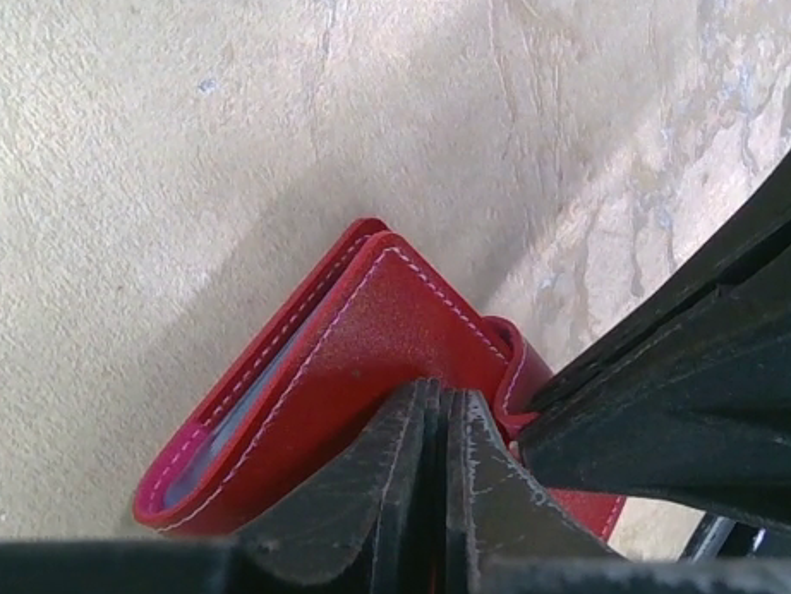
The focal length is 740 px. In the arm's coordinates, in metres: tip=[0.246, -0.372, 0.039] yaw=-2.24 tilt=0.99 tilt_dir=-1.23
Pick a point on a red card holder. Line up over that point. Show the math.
Red card holder: pixel (374, 327)
Going straight down, the gripper lands at: (359, 375)
Error right in the picture ≈ -0.012 m, after correcting for the viewing angle (in raw pixels, the point is right of the landing spot)
Error up in the picture ≈ 0.015 m
Picture right, in the arm's axes = (cos(yaw), sin(yaw)) = (cos(-2.24), sin(-2.24)) = (-0.620, -0.784)
Picture up, in the arm's axes = (-sin(yaw), cos(yaw)) = (0.784, -0.620)
Move = error right × picture right + error up × picture up = -0.012 × (-0.620, -0.784) + 0.015 × (0.784, -0.620) = (0.019, 0.000) m
Target = tip + move = (0.246, -0.372) + (0.019, 0.000) = (0.265, -0.372) m
Distance to move = √(0.019² + 0.000²) = 0.019 m
Lined up already (within 0.02 m)? 0.019 < 0.02, so yes
